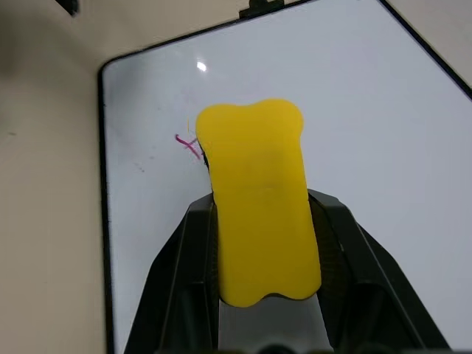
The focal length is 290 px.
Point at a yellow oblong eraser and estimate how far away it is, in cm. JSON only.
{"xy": [268, 248], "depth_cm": 8.2}
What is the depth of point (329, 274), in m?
0.073
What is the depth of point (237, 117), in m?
0.097
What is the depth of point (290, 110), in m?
0.096
